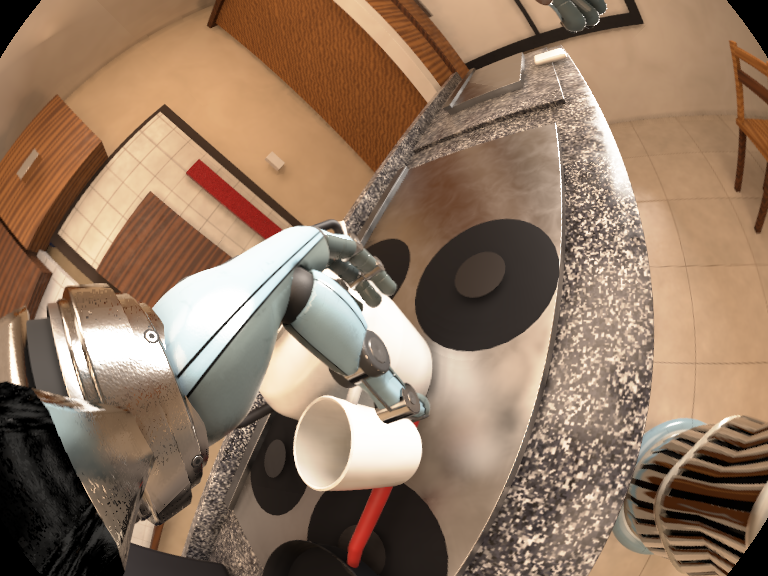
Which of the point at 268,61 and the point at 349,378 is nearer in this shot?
the point at 349,378

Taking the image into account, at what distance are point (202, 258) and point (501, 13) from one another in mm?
2738

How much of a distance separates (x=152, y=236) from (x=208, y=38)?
1.729m

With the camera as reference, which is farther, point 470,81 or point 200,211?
point 200,211

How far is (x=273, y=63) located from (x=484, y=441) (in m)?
2.491

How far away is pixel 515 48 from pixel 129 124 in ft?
9.320

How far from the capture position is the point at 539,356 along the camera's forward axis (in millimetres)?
282

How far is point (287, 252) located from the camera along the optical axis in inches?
4.13

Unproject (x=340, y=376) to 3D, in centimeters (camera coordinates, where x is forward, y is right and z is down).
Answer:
(12.2, -2.1, 4.2)

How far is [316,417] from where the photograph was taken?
0.237 metres

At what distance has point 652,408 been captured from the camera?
60.9 centimetres

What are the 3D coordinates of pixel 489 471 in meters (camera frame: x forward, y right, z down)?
(0.239, 0.119, 0.206)

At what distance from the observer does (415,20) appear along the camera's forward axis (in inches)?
45.48

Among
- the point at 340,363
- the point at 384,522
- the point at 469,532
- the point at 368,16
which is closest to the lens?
the point at 340,363

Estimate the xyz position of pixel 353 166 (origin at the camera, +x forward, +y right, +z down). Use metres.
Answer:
(2.175, -0.265, -1.057)

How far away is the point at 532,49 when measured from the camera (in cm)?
131.0

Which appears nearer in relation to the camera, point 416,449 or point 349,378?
point 349,378

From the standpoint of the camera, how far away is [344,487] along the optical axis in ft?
0.560

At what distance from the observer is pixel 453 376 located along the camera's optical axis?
348 millimetres

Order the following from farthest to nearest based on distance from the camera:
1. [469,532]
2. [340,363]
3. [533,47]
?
[533,47] > [469,532] > [340,363]

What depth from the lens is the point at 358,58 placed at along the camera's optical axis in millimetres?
1309

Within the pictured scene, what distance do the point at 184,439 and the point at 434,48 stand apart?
2.131 m

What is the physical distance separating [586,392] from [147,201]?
6.015ft
